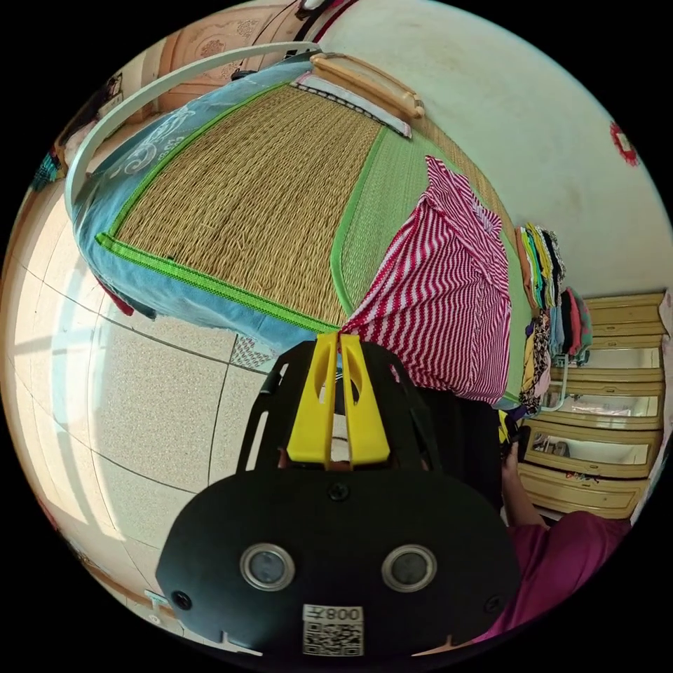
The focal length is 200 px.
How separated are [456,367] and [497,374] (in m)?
0.25

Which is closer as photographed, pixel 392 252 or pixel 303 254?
pixel 303 254

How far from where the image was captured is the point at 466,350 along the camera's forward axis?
0.36 metres

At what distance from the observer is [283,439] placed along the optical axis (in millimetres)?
65

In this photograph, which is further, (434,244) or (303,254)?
(434,244)

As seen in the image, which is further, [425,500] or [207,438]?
[207,438]

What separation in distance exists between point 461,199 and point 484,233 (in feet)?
0.41

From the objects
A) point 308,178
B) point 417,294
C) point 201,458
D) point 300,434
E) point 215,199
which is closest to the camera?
point 300,434

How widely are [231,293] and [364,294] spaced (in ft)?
0.51

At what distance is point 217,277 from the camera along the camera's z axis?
0.548 ft

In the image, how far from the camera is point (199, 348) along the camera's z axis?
22.65 inches

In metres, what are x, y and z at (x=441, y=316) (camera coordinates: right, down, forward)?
(0.181, -0.046, 0.326)

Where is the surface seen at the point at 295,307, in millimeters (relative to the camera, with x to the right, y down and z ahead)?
(-48, -37, 207)

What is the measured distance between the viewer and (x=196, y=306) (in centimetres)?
18.3

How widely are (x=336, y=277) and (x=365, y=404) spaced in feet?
0.59

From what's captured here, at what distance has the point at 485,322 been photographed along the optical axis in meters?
0.43

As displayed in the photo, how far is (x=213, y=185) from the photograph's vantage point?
15.7 centimetres

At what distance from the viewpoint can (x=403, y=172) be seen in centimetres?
31.5

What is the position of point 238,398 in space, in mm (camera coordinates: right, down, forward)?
(-366, 203, 638)

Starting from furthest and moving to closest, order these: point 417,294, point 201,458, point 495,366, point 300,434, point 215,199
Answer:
point 201,458
point 495,366
point 417,294
point 215,199
point 300,434

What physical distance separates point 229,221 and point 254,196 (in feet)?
0.15

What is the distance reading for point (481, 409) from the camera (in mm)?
422

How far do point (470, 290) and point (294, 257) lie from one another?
0.40 m
